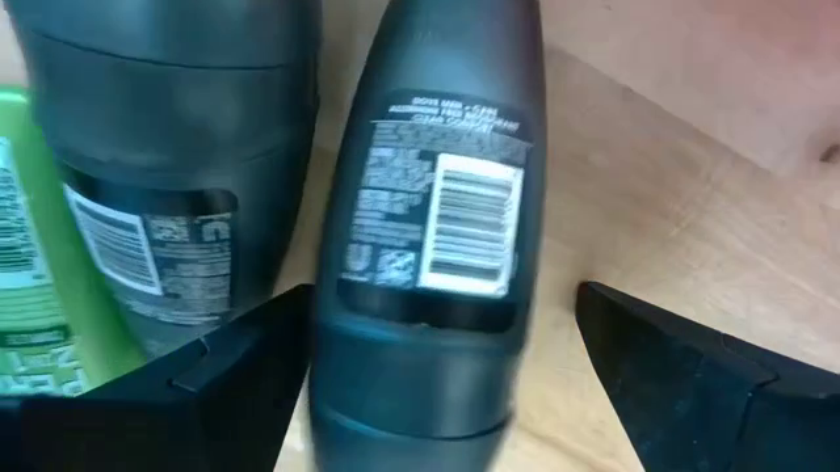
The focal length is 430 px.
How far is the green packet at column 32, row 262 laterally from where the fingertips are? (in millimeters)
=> Seen from the wrist camera, the green packet at column 32, row 262 is offset from the fingertips by 94 mm left.
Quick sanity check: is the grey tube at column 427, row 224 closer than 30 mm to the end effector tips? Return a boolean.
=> false
